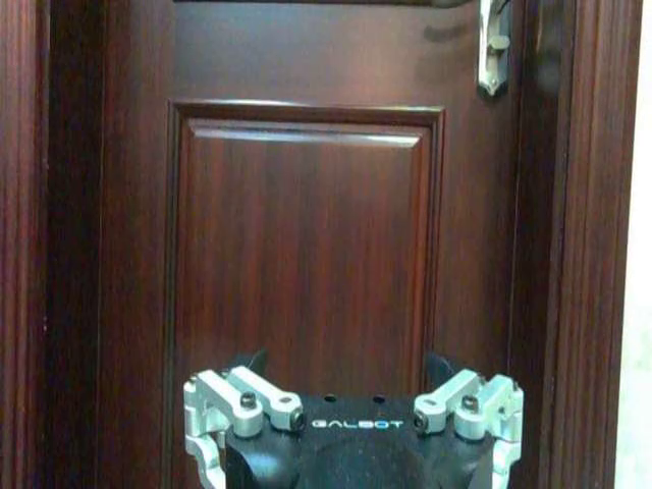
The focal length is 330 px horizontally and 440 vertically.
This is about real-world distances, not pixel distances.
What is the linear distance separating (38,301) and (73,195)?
0.128m

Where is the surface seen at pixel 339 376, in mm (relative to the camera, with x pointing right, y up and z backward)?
(14, -162, -558)

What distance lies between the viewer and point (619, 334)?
0.394 metres

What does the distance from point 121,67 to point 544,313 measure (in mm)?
718

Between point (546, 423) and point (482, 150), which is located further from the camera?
point (482, 150)

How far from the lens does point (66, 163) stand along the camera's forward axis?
1.635 feet

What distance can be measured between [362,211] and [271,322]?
208 millimetres

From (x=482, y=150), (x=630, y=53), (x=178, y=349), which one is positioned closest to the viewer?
(x=630, y=53)

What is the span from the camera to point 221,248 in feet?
1.850

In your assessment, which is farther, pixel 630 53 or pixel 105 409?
pixel 105 409

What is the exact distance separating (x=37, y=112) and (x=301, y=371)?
1.578 ft

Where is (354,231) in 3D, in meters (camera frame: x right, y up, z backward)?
(0.037, 0.021, -0.547)

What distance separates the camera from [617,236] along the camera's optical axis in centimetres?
39.4

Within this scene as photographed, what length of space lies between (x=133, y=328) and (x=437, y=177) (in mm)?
551

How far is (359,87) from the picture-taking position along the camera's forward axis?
53.6cm

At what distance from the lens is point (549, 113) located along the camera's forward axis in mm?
446

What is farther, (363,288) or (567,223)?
(363,288)

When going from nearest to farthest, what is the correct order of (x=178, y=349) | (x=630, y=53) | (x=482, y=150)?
(x=630, y=53), (x=482, y=150), (x=178, y=349)

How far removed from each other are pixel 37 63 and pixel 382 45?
1.648 feet

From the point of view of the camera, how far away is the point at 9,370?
1.495ft

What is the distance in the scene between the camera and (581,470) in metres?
0.404

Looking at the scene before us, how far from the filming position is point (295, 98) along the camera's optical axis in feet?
1.782

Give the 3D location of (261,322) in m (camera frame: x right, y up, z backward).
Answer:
(-0.120, -0.095, -0.564)
